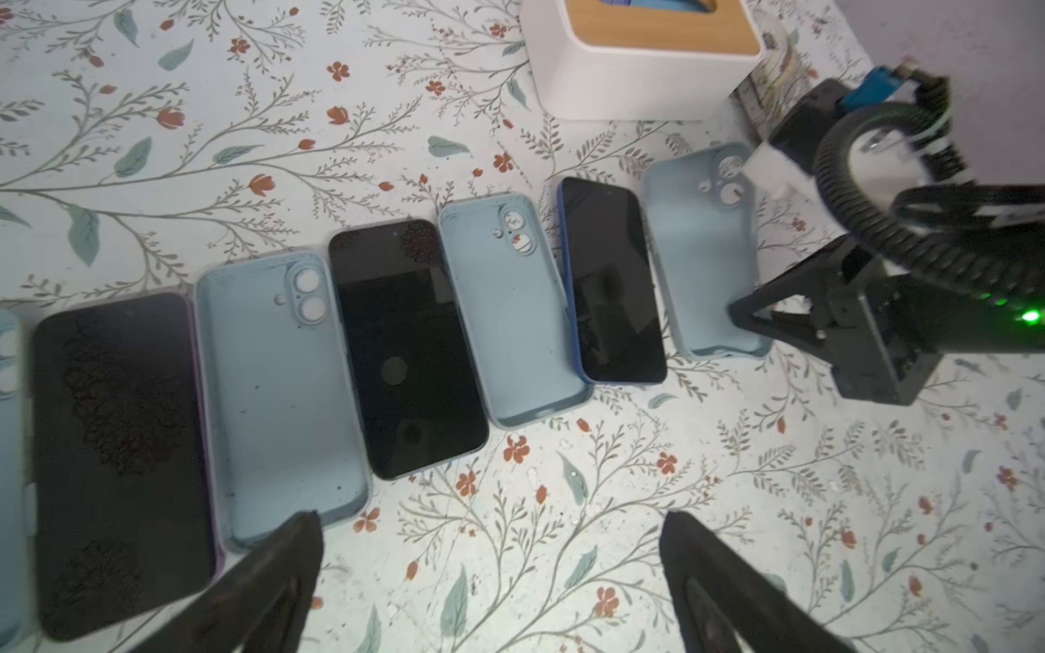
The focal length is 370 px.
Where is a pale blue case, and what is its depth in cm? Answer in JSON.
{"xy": [509, 291], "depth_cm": 25.4}
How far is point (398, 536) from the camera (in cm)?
20.1
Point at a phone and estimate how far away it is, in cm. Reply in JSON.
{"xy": [426, 425], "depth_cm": 21.5}
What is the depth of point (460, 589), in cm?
20.0
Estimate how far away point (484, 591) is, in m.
0.20
